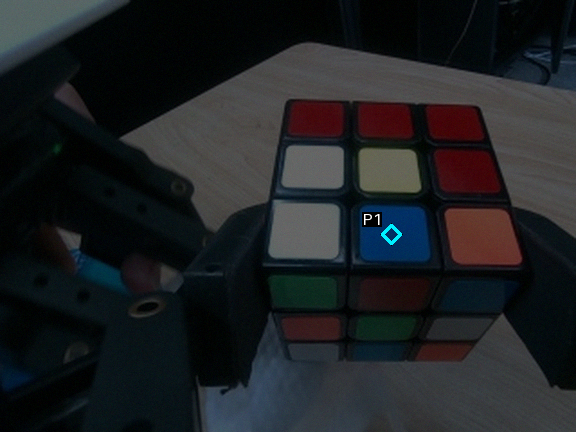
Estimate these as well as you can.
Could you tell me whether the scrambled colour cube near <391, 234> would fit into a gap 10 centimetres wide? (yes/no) Yes
